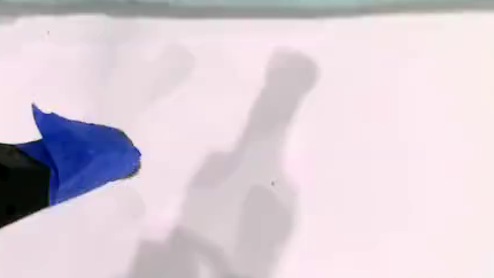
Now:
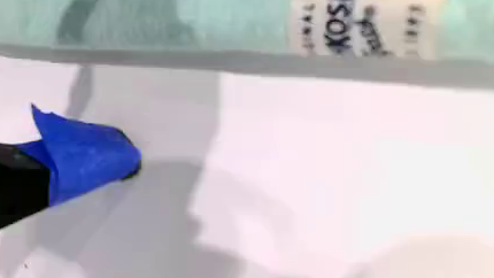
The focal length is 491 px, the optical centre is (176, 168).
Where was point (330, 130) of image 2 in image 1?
out of view
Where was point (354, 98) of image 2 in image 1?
out of view
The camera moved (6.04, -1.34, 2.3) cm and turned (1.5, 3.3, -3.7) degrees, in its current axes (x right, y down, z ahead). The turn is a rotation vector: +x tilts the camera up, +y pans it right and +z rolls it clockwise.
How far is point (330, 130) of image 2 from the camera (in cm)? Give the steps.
Match in image 1: out of view, so can't triangulate
Estimated depth ≈ 11.6 cm
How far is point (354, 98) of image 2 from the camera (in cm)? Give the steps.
Match in image 1: out of view, so can't triangulate
Estimated depth ≈ 11.4 cm
